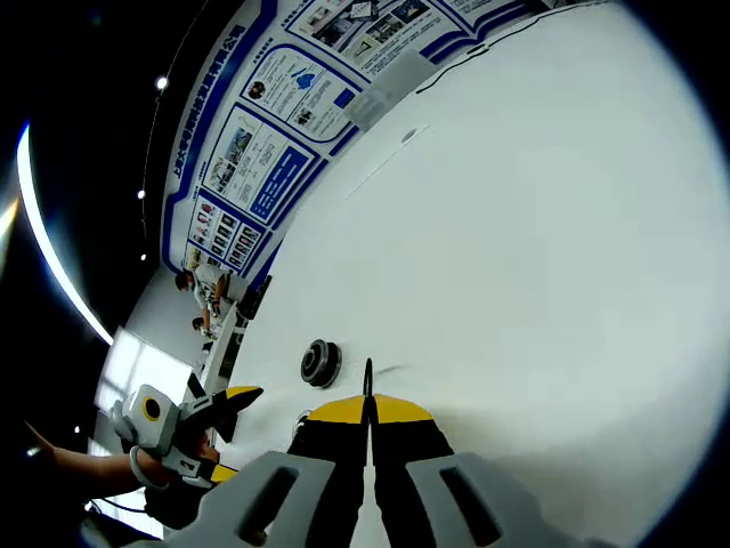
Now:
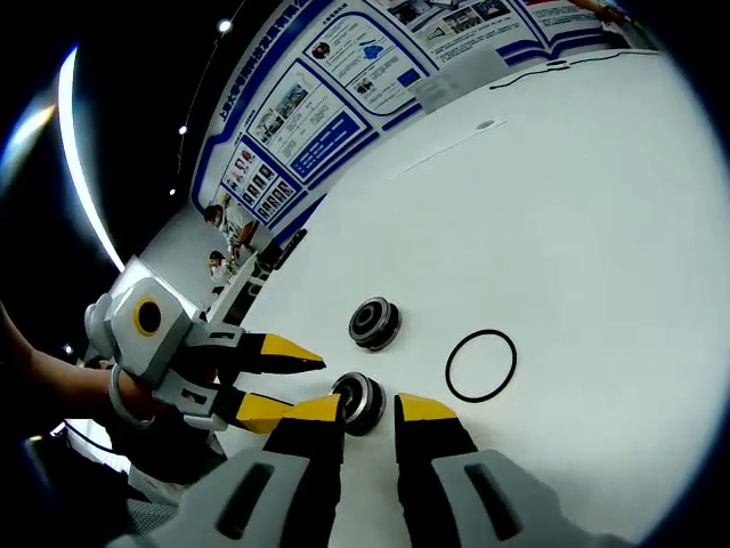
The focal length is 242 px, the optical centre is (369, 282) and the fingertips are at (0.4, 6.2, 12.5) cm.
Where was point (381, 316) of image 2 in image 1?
[321, 357]
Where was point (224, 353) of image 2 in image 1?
[206, 413]
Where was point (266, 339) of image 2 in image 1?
[227, 392]
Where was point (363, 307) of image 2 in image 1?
[308, 351]
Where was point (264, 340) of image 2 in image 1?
[226, 393]
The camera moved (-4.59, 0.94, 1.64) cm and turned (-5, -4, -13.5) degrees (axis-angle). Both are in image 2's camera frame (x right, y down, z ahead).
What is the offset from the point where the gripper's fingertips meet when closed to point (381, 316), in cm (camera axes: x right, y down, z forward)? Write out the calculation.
In image 1: (321, 357)
Lens distortion: small
Without the rotation = (321, 357) rotated by (5, 4, 13.5) degrees = (326, 323)
Disparity in x = 326 - 381 = -55 px
Pixels from centre = 326 - 369 = -43 px
Depth = (focal length * move right - pixels from centre * move ahead) / disparity = (242 * (-4.59) - (-43) * 1.64) / (-55) = (-1110.78 - (-70.52)) / (-55) = -1040.26 / (-55) = 18.9 cm
Right of the camera = (x - centre x) * depth / focal length = (381 - 369) * 18.9 / 242 = 0.9 cm
Down from the camera = (y - centre y) * depth / focal length = (316 - 282) * 18.9 / 242 = 2.7 cm
From the fingertips = (right, down, depth) - fingertips = (0.9, 2.7, 18.9) - (0.4, 6.2, 12.5) = (0.5, -3.5, 6.4) cm
Between the fingers? no
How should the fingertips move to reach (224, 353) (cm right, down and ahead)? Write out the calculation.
In image 1: (206, 413)
Lens distortion: too large to triangulate
Estimated depth: about 15.8 cm
Right of the camera: about -11.3 cm
Down from the camera: about 5.5 cm
From the fingertips = (right, down, depth) - fingertips = (-11.3, 5.5, 15.8) - (0.4, 6.2, 12.5) = (-11.7, -0.7, 3.3) cm
Between the fingers? no
